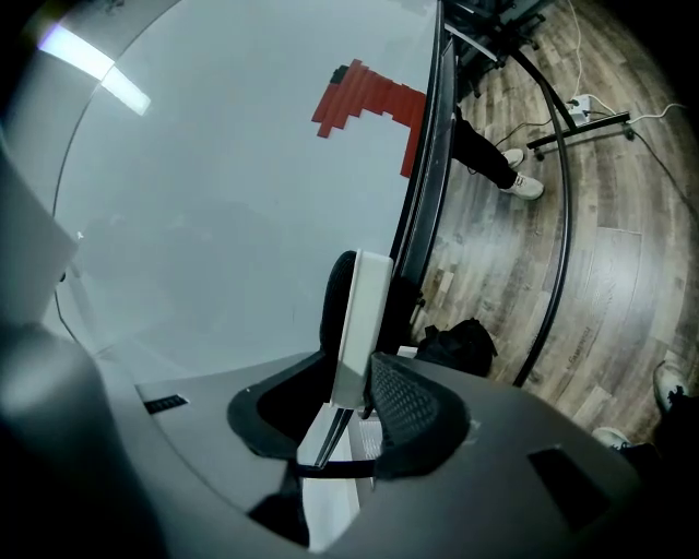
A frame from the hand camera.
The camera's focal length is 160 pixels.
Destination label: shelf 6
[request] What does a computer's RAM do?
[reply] Temporarily stores data in use
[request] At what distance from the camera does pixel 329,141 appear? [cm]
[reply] Approximately 11.1 centimetres.
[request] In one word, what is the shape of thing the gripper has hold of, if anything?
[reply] Block
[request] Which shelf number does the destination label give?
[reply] The label gives shelf 6.
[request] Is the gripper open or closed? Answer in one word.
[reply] Closed
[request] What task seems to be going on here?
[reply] A white block is being moved at a whiteboard, perhaps to wipe it.
